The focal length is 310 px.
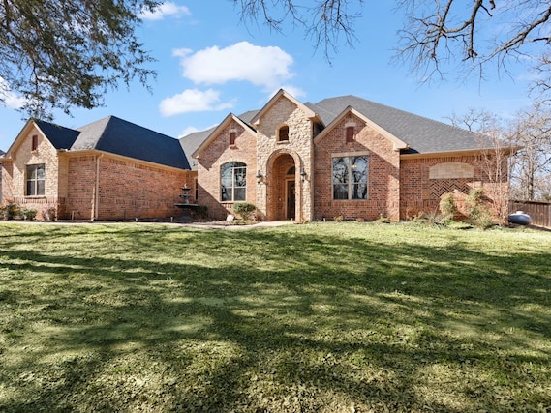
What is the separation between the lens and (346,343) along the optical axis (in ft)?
9.56

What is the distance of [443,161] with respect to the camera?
14.5m

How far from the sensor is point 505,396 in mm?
2196

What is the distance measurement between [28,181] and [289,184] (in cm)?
1532

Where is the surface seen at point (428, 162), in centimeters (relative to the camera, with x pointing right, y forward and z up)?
(713, 1466, 205)

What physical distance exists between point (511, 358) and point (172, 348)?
9.73ft

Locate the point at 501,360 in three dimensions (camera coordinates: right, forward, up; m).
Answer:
(1.91, 2.68, -1.30)

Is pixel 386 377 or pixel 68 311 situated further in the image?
pixel 68 311

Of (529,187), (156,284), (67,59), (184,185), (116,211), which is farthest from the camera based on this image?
(529,187)

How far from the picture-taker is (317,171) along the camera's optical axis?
16243 mm

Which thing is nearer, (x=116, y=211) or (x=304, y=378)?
(x=304, y=378)

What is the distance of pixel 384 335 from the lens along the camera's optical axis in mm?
3133

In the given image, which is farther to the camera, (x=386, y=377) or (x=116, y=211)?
(x=116, y=211)

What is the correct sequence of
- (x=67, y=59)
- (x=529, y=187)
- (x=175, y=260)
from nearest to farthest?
(x=175, y=260) < (x=67, y=59) < (x=529, y=187)

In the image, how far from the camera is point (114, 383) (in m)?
2.22

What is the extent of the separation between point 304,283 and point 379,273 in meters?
1.62

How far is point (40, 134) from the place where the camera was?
56.1 feet

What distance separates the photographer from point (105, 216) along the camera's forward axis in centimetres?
1607

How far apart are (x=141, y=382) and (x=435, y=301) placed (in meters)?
3.78

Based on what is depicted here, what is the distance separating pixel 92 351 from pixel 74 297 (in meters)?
1.88

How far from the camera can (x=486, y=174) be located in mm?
13895

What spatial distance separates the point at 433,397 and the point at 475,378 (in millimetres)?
506

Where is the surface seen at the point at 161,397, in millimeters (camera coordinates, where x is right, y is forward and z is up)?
(-793, 2087, -1317)
